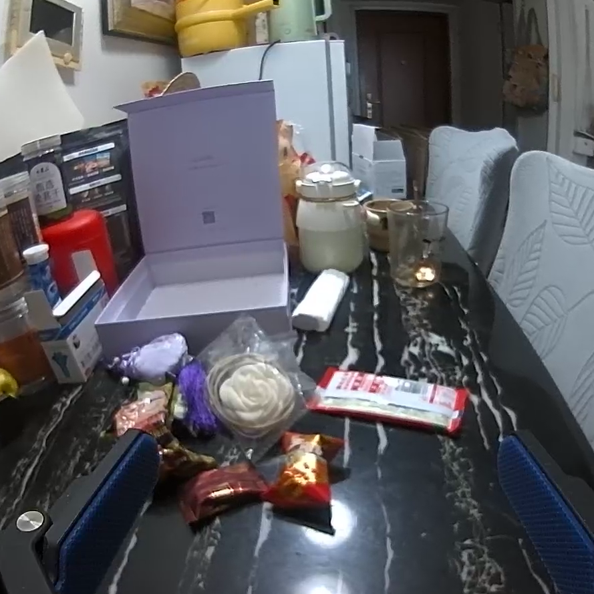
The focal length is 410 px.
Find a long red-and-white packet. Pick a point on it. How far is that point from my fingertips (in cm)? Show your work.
Where the fingertips would meet: at (332, 423), depth ≈ 12.9 cm
Long red-and-white packet: at (391, 399), depth ≈ 35.6 cm
Forward = object depth − fingertip depth = 35.6 − 12.9 = 22.7 cm
Right of the fingertips ≈ 5.5 cm
Down from the fingertips ≈ 4.3 cm
Total distance = √(forward² + right² + down²) = √(22.7² + 5.5² + 4.3²) = 23.7 cm
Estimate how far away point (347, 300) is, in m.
0.547
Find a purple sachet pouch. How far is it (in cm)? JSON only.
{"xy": [158, 359], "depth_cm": 37.6}
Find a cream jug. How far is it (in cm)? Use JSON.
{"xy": [331, 222], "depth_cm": 56.3}
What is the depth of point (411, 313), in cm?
51.1
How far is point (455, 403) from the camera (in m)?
0.347
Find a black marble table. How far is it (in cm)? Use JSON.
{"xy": [338, 590], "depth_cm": 21.1}
